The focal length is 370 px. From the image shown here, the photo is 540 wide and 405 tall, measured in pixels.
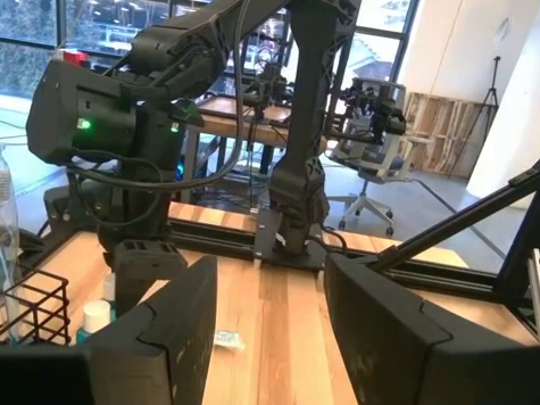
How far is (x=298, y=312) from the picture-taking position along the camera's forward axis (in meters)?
0.511

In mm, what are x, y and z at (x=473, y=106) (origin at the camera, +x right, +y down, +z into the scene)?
(2560, -1215, 4844)

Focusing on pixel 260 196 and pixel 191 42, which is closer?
pixel 191 42

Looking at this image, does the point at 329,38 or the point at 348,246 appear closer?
the point at 329,38

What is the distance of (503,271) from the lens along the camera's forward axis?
63.0 centimetres

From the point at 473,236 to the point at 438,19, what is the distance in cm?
269.8

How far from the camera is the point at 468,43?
456.9 centimetres

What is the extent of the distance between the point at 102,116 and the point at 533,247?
638 millimetres

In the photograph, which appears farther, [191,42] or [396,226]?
[396,226]

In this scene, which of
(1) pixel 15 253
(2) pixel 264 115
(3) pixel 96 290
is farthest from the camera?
(2) pixel 264 115

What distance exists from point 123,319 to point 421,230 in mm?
3406

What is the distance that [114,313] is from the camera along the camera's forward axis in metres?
0.353

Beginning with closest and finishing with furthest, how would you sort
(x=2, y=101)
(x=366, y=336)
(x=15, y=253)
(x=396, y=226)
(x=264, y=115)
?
(x=366, y=336)
(x=15, y=253)
(x=264, y=115)
(x=396, y=226)
(x=2, y=101)

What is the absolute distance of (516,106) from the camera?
12.898 ft

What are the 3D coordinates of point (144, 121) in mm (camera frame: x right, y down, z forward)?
(-107, -69, 306)

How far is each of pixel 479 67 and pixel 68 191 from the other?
539.1 cm

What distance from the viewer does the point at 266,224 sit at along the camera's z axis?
69.5 cm

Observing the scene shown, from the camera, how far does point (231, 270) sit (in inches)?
22.72

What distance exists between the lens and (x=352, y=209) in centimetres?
329.5

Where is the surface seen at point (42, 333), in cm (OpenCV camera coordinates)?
(-24.6, 14.2, 37.6)

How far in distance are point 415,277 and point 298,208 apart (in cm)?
23.4

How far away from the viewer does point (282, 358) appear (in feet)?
1.393

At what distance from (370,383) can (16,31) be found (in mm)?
5529
